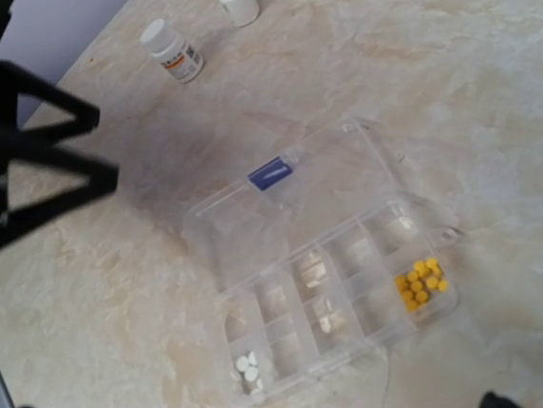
width of the small white cap at (159, 34)?
Answer:
3.1 centimeters
